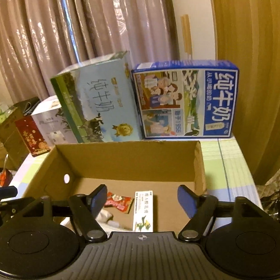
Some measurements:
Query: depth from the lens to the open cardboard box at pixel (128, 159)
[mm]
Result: ~344 millimetres
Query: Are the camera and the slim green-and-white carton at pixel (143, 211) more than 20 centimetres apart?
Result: yes
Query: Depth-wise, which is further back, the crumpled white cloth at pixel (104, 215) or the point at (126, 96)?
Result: the point at (126, 96)
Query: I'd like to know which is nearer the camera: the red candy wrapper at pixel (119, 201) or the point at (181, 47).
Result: the red candy wrapper at pixel (119, 201)
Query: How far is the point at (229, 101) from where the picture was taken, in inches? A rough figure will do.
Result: ~15 inches
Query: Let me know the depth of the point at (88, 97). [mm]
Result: ~394 millimetres
